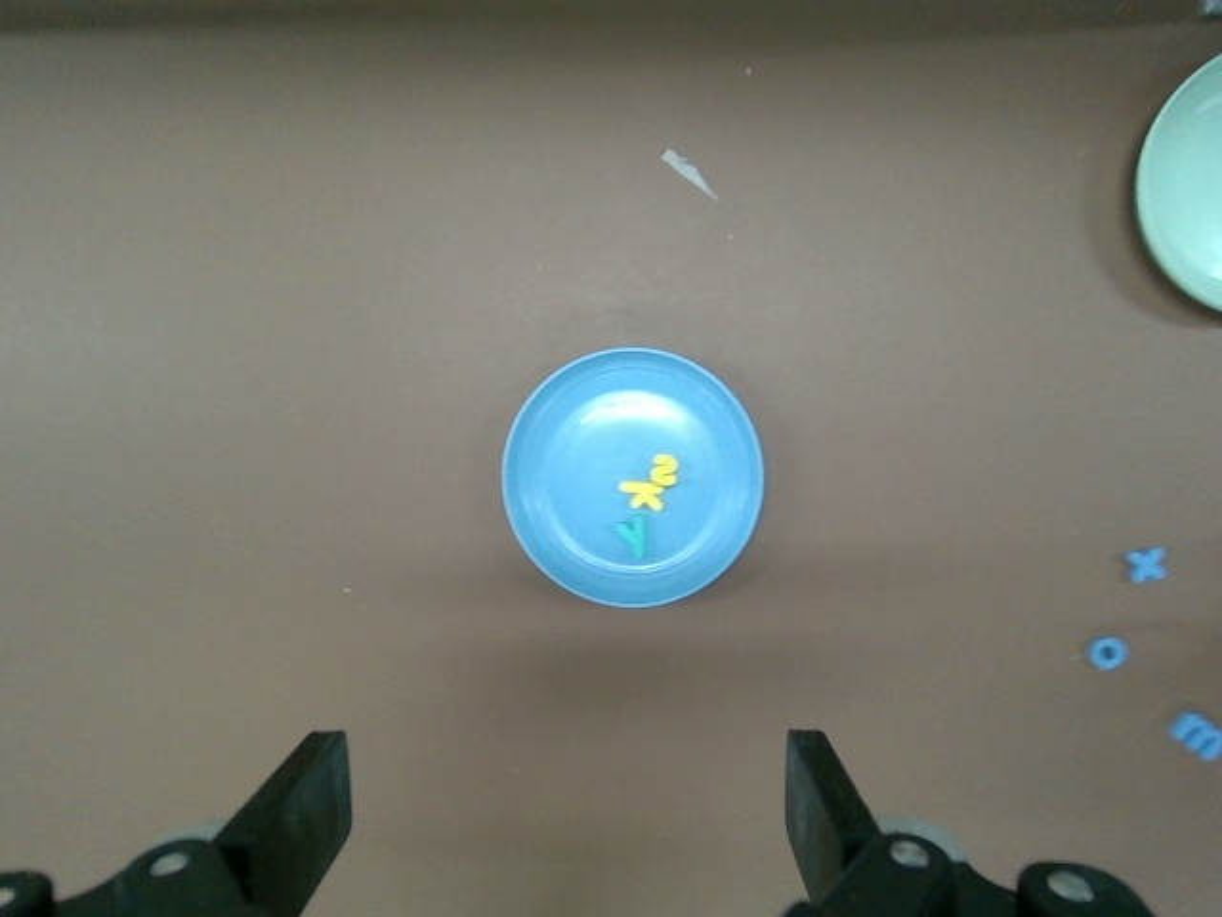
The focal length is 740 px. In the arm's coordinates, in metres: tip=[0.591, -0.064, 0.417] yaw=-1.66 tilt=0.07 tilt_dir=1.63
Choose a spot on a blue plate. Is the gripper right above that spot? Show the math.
Blue plate: pixel (634, 459)
Going straight down, the gripper lands at: (639, 494)
Gap right in the picture ≈ -0.003 m
Gap up in the picture ≈ 0.027 m
Picture right, in the arm's axes = (cos(yaw), sin(yaw)) = (cos(-1.66), sin(-1.66)) = (-0.089, -0.996)
Picture up, in the arm's axes = (-sin(yaw), cos(yaw)) = (0.996, -0.089)
Move = gap right × picture right + gap up × picture up = -0.003 × (-0.089, -0.996) + 0.027 × (0.996, -0.089) = (0.027, 0.001) m
New position = tip + move = (0.591, -0.064) + (0.027, 0.001) = (0.618, -0.063) m
Distance to move = √(0.027² + 0.001²) = 0.027 m
Lined up (within 0.02 m)? 0.027 ≥ 0.02, so no
